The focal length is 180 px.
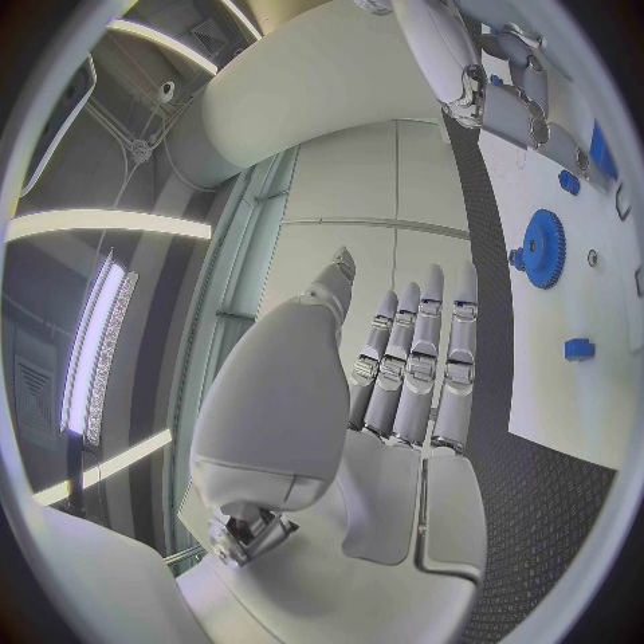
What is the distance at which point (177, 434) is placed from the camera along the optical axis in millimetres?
1433

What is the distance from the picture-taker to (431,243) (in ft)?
2.962

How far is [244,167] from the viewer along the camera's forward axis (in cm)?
146.9

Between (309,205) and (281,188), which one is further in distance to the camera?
(281,188)

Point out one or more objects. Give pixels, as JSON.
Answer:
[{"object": "blue gear", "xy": [542, 247]}, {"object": "small blue peg", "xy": [580, 349]}]

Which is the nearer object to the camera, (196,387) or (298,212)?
(298,212)

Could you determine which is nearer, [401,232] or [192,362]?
[401,232]

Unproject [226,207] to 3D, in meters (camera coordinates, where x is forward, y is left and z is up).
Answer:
(1.688, 1.092, 1.055)

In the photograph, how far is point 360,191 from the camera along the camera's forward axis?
3.655 ft

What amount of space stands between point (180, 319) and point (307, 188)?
1584 millimetres

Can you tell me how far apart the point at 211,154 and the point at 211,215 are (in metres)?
0.598

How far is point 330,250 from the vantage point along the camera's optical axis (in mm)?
1095

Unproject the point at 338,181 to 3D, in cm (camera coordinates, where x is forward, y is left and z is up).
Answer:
(118.9, -10.8, 85.6)

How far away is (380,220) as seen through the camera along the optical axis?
1030 mm

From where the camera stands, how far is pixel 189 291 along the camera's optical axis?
5.062 ft

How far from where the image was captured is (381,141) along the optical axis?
1124 mm

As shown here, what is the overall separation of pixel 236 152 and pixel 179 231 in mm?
788

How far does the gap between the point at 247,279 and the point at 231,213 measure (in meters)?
0.671
